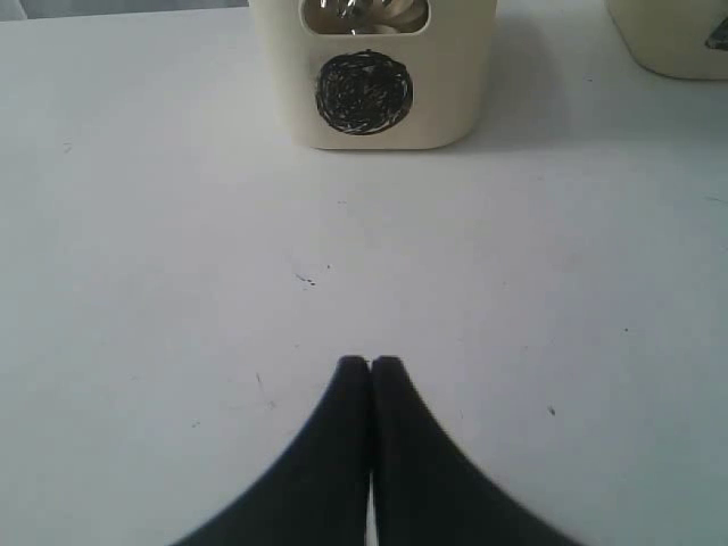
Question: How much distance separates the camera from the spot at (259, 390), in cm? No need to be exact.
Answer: Depth: 28 cm.

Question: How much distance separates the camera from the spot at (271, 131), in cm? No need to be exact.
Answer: It's 46 cm away.

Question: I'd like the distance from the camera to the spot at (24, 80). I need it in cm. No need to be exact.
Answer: Somewhere near 55 cm.

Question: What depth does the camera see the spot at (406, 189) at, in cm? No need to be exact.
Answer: About 39 cm.

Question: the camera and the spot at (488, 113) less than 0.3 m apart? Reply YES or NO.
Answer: NO.

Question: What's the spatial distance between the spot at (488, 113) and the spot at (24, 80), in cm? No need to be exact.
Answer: Straight line: 44 cm.

